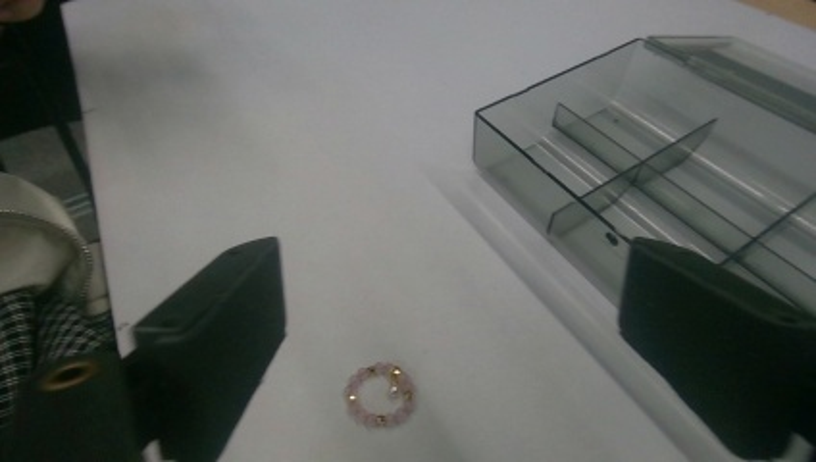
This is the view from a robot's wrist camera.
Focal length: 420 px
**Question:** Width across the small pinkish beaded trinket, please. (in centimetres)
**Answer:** ~2.8 cm

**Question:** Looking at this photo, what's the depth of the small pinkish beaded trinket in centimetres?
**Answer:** ~17.8 cm

